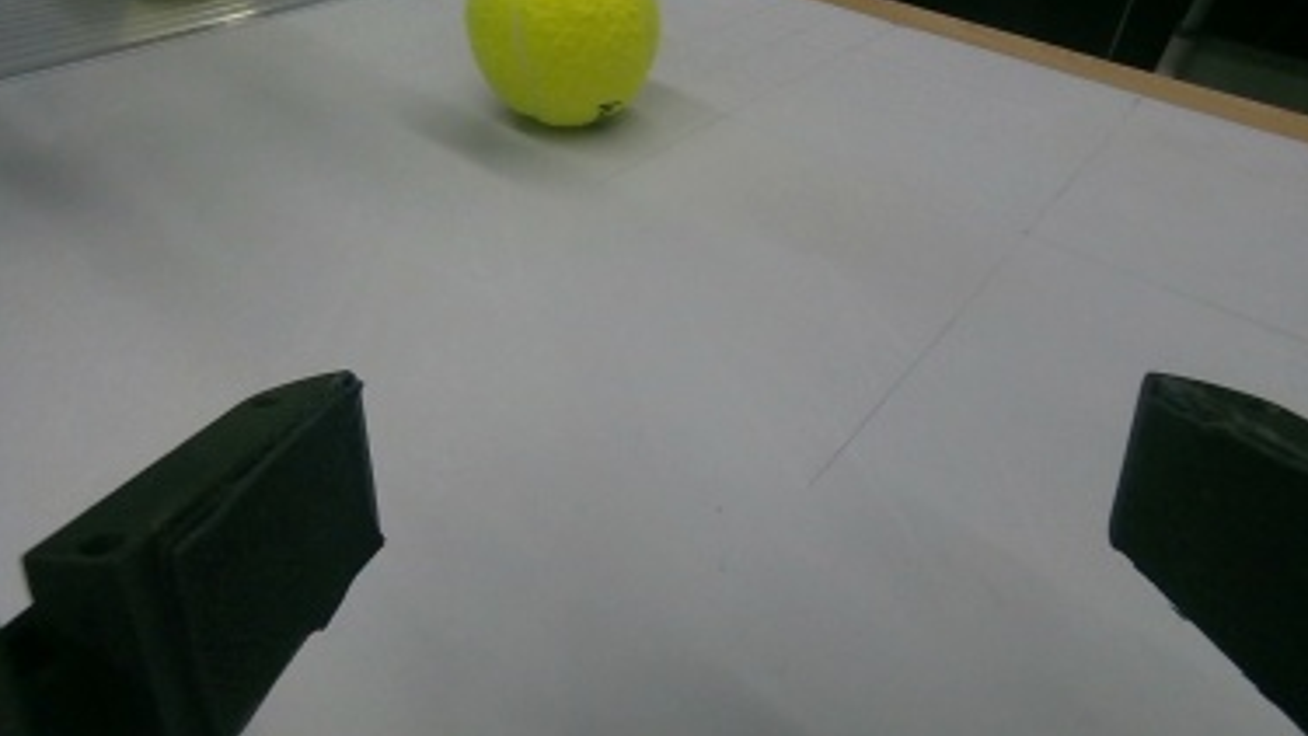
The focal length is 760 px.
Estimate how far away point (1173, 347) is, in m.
0.202
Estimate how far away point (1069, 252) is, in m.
0.233
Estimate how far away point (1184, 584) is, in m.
0.081
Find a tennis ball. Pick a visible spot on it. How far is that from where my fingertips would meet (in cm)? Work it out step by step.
Where the fingertips would meet: pixel (738, 420), depth ≈ 11.2 cm
Tennis ball: pixel (559, 12), depth ≈ 23.3 cm
Ahead = object depth - fingertip depth = 23.3 - 11.2 = 12.1 cm
Right of the fingertips ≈ -4.5 cm
Down from the fingertips ≈ -11.9 cm
Straight-line distance = √(ahead² + right² + down²) = √(12.1² + (-4.5)² + (-11.9)²) = 17.6 cm
